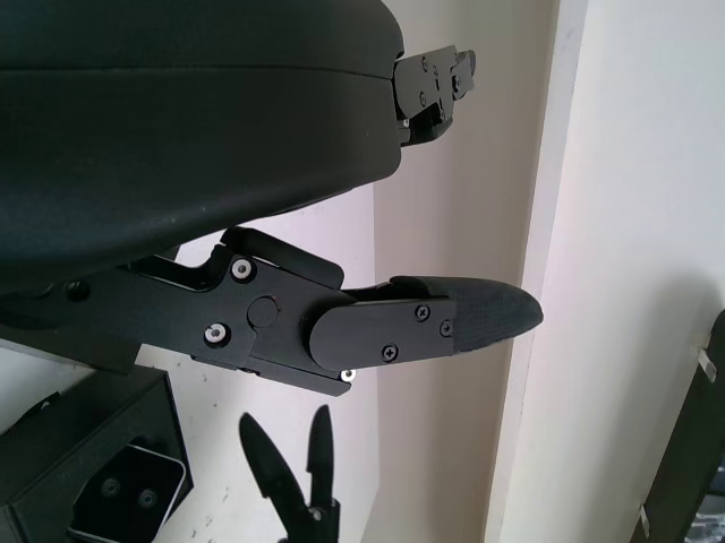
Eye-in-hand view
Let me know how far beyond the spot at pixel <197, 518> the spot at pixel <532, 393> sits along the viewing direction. Roughly 307mm.
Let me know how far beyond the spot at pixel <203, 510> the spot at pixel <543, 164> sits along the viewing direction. Roughly 123mm.
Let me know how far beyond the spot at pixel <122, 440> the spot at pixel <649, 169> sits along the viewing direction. Roughly 274mm.
